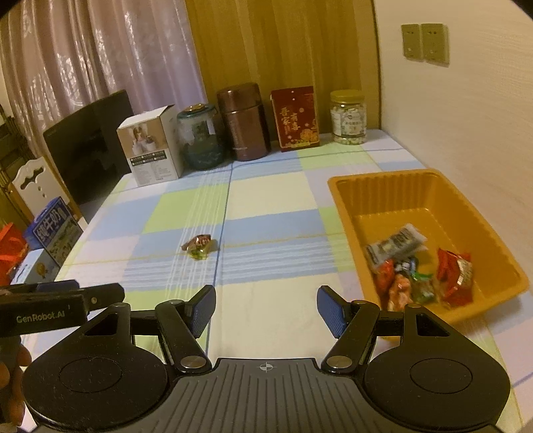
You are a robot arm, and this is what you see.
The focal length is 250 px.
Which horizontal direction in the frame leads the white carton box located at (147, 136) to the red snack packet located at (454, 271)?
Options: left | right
right
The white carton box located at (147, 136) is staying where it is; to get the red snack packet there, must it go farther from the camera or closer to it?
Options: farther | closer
farther
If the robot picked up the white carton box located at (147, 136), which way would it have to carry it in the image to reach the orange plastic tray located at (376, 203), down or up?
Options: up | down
down
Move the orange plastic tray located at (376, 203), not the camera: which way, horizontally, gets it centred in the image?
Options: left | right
left
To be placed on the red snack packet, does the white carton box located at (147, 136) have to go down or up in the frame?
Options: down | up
down
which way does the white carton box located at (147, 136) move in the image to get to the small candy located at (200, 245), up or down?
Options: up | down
down
